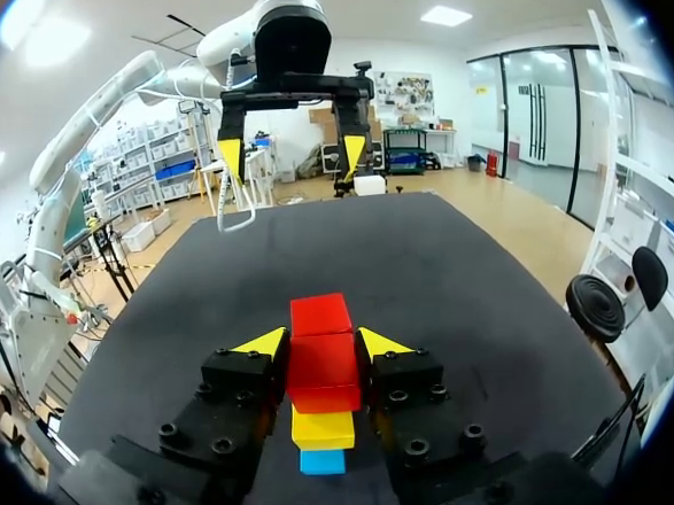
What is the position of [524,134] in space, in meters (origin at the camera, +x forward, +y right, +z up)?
(2.751, 3.110, 1.889)

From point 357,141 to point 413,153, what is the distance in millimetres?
4034

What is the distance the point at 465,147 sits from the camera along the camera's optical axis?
13.406ft

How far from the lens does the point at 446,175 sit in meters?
3.63

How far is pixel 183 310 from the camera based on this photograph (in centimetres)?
29.7

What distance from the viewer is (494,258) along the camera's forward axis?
341mm

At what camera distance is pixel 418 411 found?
0.185 feet

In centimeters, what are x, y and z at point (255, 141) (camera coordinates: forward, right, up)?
(308.9, -116.6, 158.6)

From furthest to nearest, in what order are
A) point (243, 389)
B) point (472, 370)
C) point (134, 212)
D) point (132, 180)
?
point (132, 180) > point (134, 212) > point (472, 370) > point (243, 389)

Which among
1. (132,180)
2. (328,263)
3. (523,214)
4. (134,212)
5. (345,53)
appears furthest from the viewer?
(132,180)

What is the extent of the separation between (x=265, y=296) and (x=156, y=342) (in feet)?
0.56

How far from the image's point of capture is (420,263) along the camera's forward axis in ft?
1.17

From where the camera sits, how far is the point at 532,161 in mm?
2775

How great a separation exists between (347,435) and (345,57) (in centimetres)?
464.4

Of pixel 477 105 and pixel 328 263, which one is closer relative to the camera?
pixel 328 263

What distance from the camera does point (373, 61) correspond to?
3.26m

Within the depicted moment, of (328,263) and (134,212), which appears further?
(134,212)

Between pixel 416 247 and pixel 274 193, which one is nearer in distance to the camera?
pixel 416 247

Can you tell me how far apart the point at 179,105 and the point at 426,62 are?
4466 millimetres

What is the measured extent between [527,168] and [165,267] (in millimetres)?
4544

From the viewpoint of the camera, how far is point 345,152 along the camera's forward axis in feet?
0.63

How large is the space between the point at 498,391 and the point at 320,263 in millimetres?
305

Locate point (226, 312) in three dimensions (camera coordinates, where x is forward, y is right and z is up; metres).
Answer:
(0.294, -0.146, -0.082)
